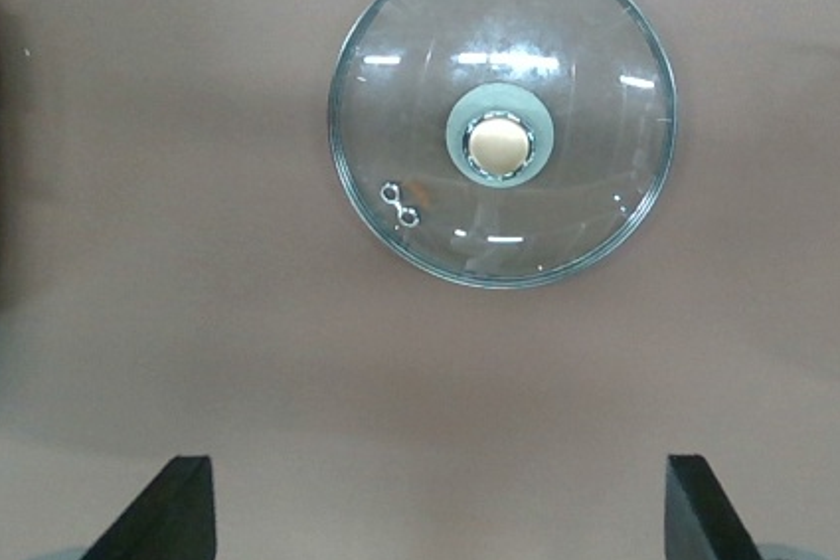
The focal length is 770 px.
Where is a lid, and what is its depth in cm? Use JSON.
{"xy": [504, 103], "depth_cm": 49.5}
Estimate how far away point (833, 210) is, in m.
0.545
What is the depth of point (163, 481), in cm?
13.5
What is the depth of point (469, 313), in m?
0.571
